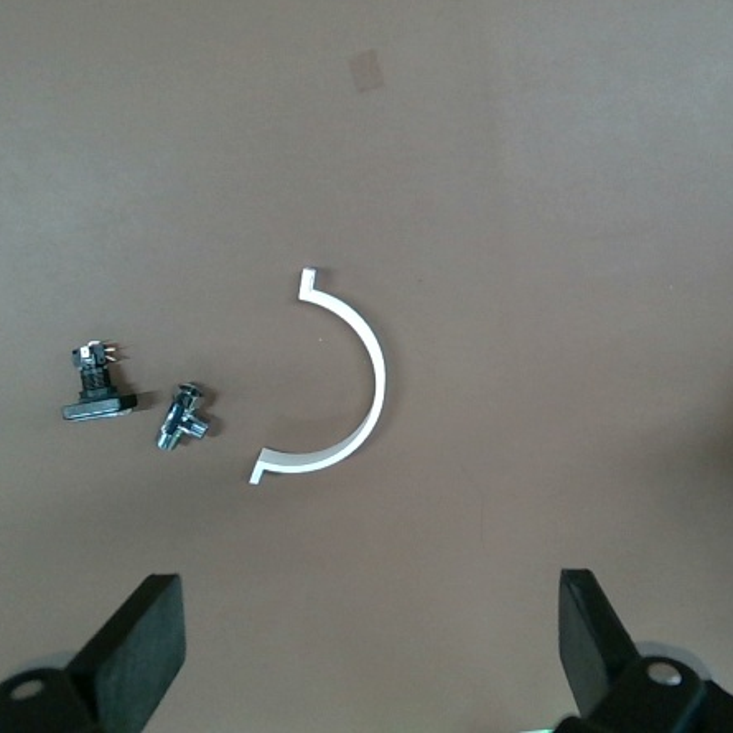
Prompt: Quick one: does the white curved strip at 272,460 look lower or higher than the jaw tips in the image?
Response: Higher

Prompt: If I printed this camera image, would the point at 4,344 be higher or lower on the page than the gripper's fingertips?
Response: Higher

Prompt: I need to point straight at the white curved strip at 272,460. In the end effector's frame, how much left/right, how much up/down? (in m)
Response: Left by 0.12 m, then down by 0.07 m

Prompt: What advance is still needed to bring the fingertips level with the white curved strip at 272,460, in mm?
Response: 395 mm

